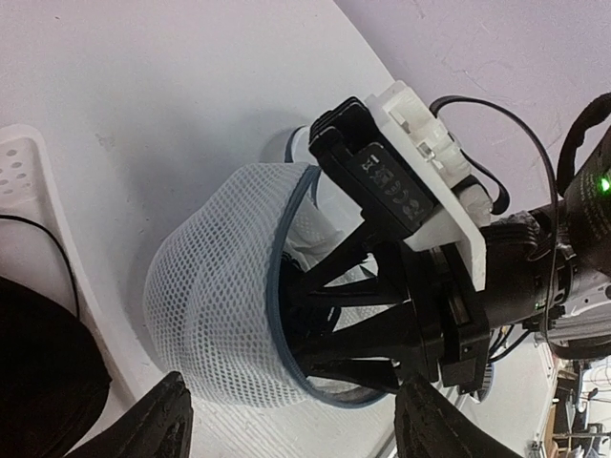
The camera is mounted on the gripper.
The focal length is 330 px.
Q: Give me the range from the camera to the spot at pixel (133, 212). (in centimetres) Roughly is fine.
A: 24
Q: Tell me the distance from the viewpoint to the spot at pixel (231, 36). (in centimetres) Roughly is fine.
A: 35
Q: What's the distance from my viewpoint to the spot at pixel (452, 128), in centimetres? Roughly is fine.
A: 54
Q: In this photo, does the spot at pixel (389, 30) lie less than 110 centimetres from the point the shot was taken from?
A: Yes.
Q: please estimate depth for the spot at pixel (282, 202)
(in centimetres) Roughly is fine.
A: 15
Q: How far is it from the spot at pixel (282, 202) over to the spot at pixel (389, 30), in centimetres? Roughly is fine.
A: 52
